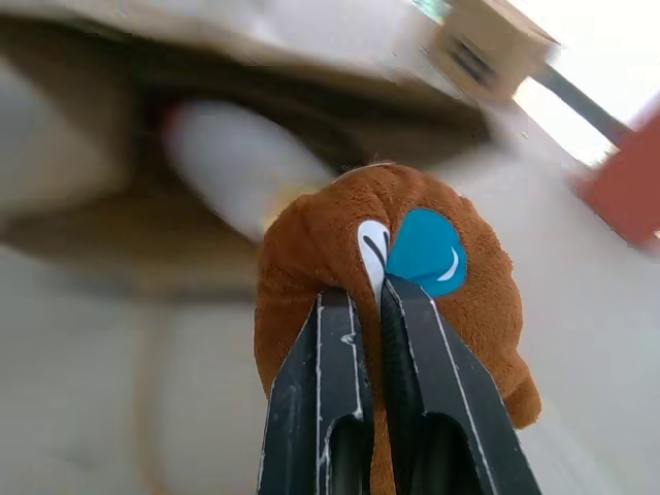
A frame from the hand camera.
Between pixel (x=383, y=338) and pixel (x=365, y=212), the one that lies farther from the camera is pixel (x=365, y=212).
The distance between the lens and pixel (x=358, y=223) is 98 millimeters.
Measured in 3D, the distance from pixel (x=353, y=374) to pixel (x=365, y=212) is 48 millimeters.
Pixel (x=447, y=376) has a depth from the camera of 63 millimeters.
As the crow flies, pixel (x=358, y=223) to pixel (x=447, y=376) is 45 millimeters.
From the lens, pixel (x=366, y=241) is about 95 millimeters away.
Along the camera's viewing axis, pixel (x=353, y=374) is 63 millimeters out.
